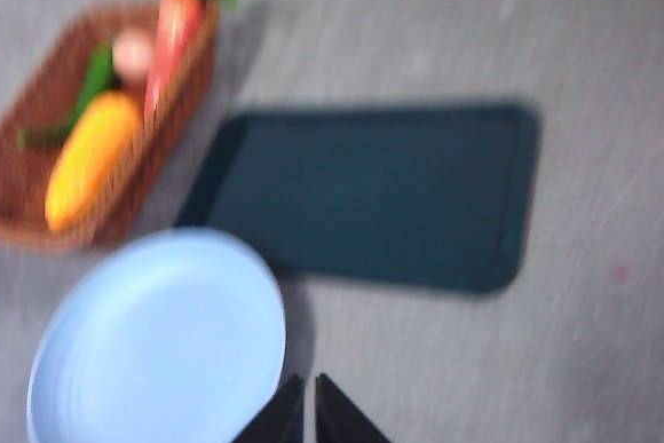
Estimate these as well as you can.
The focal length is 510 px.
Would you agree or disagree that, from the camera's view, the red-orange carrot is not on the gripper's left? Disagree.
Counting everything to the gripper's left as seen by the camera, is the corn one of the things counted? Yes.
If this image were a map with north pointing up, which of the red-orange carrot or the corn would lie further north? The red-orange carrot.
Which way should the camera turn, right or left, for the light-blue plate located at column 155, row 364 to still be visible after whatever is at the centre of the current view has left the frame? Left.
